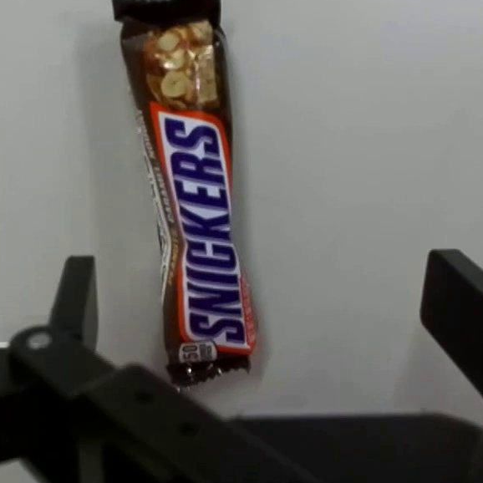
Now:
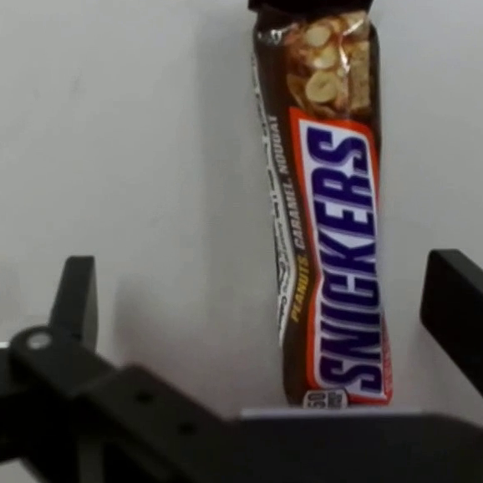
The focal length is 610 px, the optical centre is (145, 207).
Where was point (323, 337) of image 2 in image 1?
[190, 296]
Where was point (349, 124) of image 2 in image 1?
[200, 115]
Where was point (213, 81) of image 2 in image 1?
[93, 82]
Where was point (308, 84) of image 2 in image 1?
[163, 82]
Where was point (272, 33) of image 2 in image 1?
[133, 40]
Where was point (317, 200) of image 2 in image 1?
[176, 179]
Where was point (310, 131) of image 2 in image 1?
[167, 121]
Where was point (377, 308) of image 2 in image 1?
[234, 270]
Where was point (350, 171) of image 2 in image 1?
[202, 154]
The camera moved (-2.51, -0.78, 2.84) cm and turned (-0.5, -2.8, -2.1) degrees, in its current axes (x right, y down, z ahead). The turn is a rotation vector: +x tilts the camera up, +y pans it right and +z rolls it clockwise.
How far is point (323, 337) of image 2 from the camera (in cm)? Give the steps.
Same point in image 1: (190, 296)
Lens distortion: small
With the camera's turn undone = (190, 296) rotated by (0.5, 2.8, 2.1) degrees = (217, 293)
Parallax in x = 217 − 323 = -106 px
Pixels from centre = 217 − 145 = 72 px
Depth = (focal length × move right − pixels from centre × move ahead) ÷ parallax = (610 × (-2.51) − 72 × 2.84) ÷ (-106) = (-1531.1 − 204.48) ÷ (-106) = -1735.58 ÷ (-106) = 16.4 cm
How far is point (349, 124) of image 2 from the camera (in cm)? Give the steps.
Same point in image 1: (200, 115)
Lens distortion: small
With the camera's turn undone = (200, 115) rotated by (0.5, 2.8, 2.1) degrees = (234, 112)
Parallax in x = 234 − 349 = -115 px
Pixels from centre = 234 − 145 = 89 px
Depth = (focal length × move right − pixels from centre × move ahead) ÷ parallax = (610 × (-2.51) − 89 × 2.84) ÷ (-115) = (-1531.1 − 252.76) ÷ (-115) = -1783.86 ÷ (-115) = 15.5 cm
